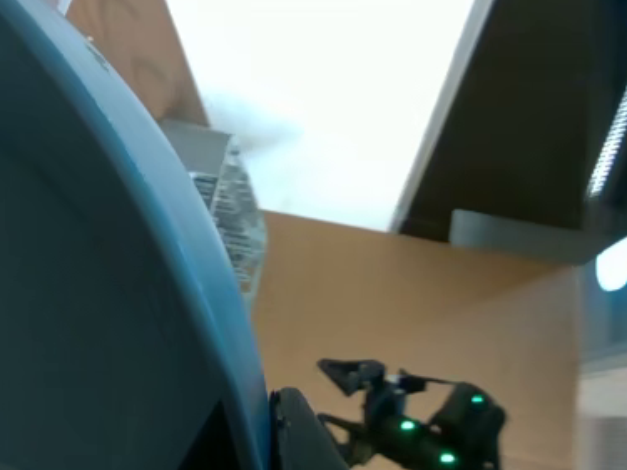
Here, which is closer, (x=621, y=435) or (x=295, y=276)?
(x=295, y=276)

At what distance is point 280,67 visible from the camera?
746 millimetres

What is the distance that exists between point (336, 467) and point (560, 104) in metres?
2.495

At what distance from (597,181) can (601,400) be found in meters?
1.199

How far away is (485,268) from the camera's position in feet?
4.219

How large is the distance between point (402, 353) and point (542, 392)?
301 mm

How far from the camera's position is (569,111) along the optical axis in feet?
7.512

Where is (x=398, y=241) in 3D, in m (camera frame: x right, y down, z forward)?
(0.192, 0.015, 1.278)

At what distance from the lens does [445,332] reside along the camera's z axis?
1221mm

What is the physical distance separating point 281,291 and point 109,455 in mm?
1103

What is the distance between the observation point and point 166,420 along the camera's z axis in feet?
0.353

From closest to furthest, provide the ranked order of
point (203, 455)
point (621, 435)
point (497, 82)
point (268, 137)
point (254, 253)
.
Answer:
point (203, 455)
point (268, 137)
point (254, 253)
point (497, 82)
point (621, 435)

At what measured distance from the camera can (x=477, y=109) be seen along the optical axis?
2.299 meters

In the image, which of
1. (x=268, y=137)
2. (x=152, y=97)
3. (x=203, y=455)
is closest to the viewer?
(x=203, y=455)

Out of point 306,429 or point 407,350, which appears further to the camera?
point 407,350

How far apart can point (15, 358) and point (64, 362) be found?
0.012 meters

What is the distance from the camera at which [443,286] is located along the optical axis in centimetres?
125.5

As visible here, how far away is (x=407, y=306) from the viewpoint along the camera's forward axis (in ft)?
4.032

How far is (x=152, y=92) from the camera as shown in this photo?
659mm

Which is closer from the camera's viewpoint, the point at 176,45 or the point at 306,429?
the point at 306,429

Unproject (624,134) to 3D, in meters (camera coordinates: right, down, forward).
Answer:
(1.315, -0.430, 2.442)

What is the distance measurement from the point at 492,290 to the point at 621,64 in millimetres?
1528

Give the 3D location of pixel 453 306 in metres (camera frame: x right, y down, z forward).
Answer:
(0.305, 0.158, 1.242)
